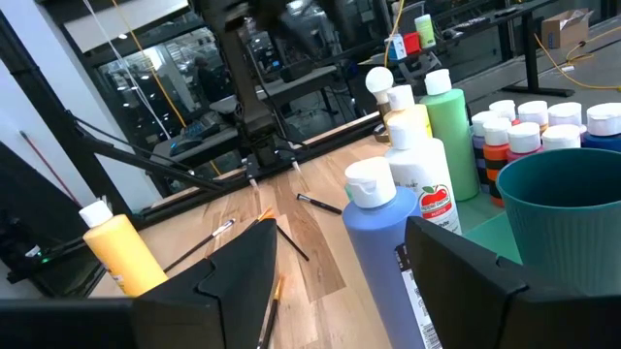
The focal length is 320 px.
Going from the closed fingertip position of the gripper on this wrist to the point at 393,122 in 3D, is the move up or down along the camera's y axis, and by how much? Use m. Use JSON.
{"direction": "up", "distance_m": 0.060}

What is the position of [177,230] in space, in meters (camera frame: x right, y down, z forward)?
(-0.294, 0.116, 0.662)

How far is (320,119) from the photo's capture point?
354.8 cm

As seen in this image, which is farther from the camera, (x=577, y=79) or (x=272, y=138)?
(x=577, y=79)

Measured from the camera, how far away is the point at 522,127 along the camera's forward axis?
0.310 m

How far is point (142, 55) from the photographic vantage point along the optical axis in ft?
10.498

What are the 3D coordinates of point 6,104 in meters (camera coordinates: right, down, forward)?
(-2.533, -0.579, 2.545)

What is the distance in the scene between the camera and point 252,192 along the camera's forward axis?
0.700m

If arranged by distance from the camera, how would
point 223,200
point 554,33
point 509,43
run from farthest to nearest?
1. point 509,43
2. point 554,33
3. point 223,200

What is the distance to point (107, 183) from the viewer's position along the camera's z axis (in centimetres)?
69.8

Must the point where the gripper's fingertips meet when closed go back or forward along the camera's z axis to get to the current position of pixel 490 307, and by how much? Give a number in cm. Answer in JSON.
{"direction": "back", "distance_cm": 4.6}

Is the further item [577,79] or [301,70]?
[577,79]

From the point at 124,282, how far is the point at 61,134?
0.436 metres

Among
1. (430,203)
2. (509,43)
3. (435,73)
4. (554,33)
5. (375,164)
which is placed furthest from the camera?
(509,43)

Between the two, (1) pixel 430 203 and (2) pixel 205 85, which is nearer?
(1) pixel 430 203

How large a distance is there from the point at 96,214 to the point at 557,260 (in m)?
0.451

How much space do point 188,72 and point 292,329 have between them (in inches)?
140.54

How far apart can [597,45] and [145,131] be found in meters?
5.031

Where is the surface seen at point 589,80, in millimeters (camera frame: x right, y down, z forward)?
(2512, -868, 2866)

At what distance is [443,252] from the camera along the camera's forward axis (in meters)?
0.080

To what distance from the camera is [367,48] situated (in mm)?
3368

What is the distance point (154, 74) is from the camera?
327.2 centimetres

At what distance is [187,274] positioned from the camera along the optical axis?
66 mm

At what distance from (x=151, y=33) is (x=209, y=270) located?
3.839 metres

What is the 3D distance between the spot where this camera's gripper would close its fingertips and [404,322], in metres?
0.141

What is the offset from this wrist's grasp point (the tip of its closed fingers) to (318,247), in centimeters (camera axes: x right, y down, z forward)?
(-0.7, 8.0, 31.6)

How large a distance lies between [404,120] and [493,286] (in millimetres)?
199
